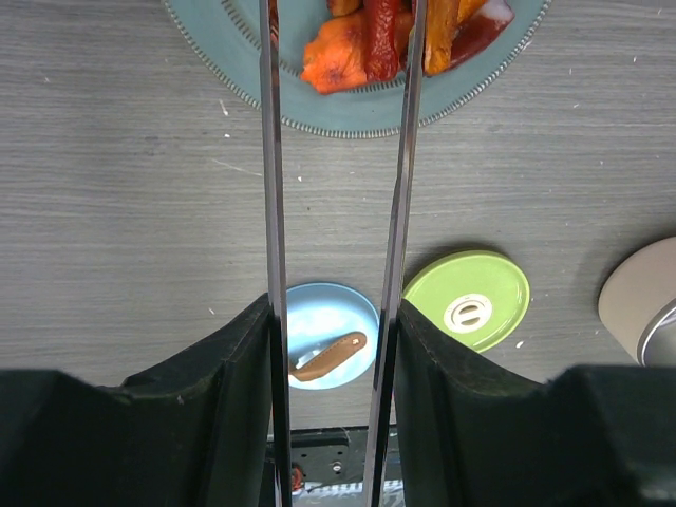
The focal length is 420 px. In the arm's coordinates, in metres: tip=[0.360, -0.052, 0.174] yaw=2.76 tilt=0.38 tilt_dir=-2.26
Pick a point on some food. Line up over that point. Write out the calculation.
Food: pixel (357, 50)
Where the gripper would land: (307, 166)
Gap right in the image ≈ 0.026 m
Gap up in the image ≈ 0.074 m
Image right, in the arm's axes = (cos(yaw), sin(yaw)) = (cos(2.76), sin(2.76)) = (-0.928, 0.372)
Image up, in the arm's axes = (-sin(yaw), cos(yaw)) = (-0.372, -0.928)
Move = gap right × image right + gap up × image up = 0.026 × (-0.928, 0.372) + 0.074 × (-0.372, -0.928) = (-0.052, -0.059) m
Goal = tip + move = (0.360, -0.052) + (-0.052, -0.059) = (0.308, -0.111) m
Distance to move = √((-0.052)² + (-0.059)²) = 0.079 m
Lined up already (within 0.02 m)? 0.079 ≥ 0.02, so no
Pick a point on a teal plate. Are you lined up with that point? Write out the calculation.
Teal plate: pixel (222, 31)
Where the gripper would land: (307, 166)
Gap right in the image ≈ -0.045 m
Gap up in the image ≈ 0.083 m
Image right, in the arm's axes = (cos(yaw), sin(yaw)) = (cos(2.76), sin(2.76)) = (-0.928, 0.372)
Image up, in the arm's axes = (-sin(yaw), cos(yaw)) = (-0.372, -0.928)
Move = gap right × image right + gap up × image up = -0.045 × (-0.928, 0.372) + 0.083 × (-0.372, -0.928) = (0.011, -0.094) m
Goal = tip + move = (0.360, -0.052) + (0.011, -0.094) = (0.371, -0.146) m
Distance to move = √(0.011² + (-0.094)²) = 0.095 m
Lined up (within 0.02 m)? 0.095 ≥ 0.02, so no
